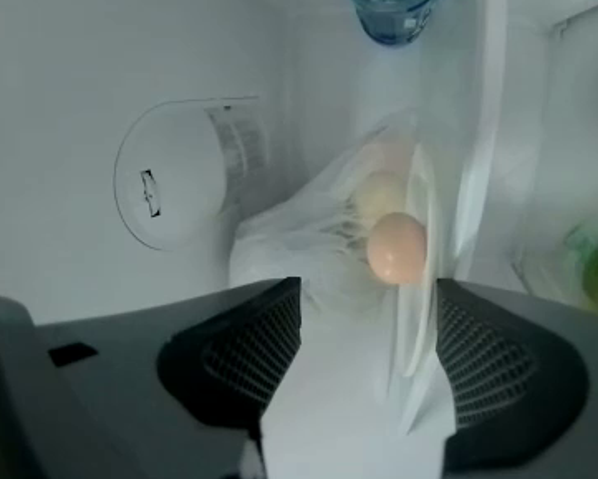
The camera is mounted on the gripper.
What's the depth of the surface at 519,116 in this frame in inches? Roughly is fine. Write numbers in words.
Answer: nine inches
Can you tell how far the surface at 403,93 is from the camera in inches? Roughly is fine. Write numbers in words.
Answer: eleven inches
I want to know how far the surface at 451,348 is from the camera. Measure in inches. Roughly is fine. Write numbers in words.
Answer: four inches
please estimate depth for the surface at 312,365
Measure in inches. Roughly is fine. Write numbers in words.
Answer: eleven inches
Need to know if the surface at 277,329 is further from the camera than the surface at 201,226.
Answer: nope
